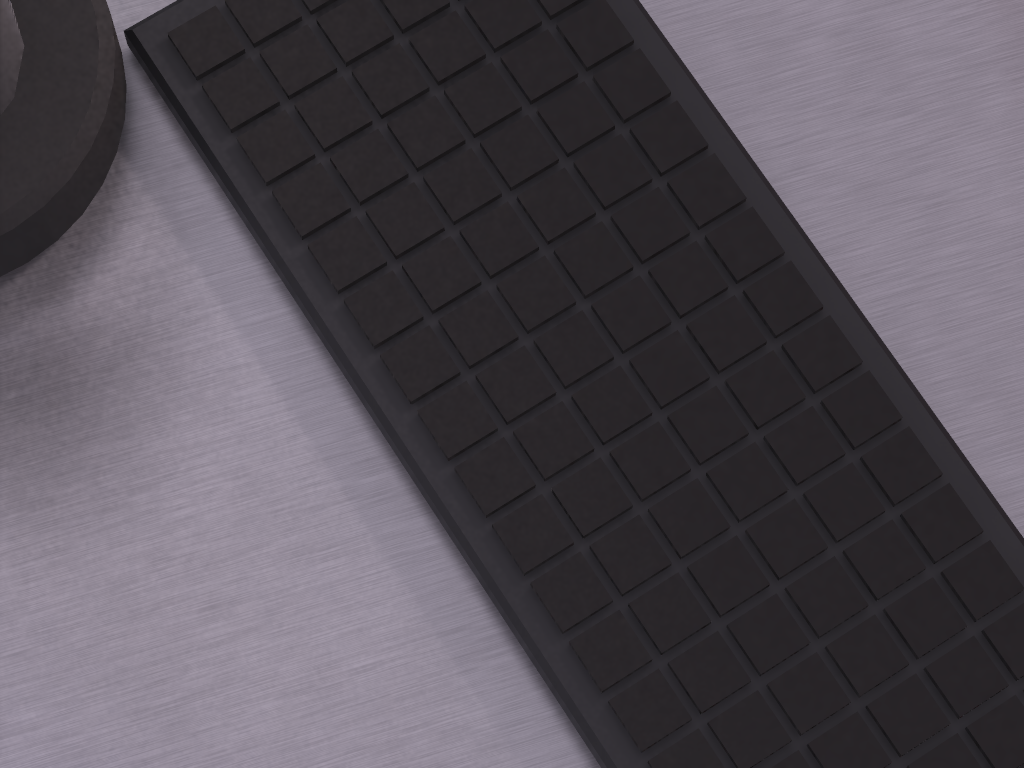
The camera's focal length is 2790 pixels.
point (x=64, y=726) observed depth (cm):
75.1
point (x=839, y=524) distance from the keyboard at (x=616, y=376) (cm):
7.3
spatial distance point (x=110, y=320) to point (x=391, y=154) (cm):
9.2
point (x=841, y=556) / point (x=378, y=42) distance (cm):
19.6
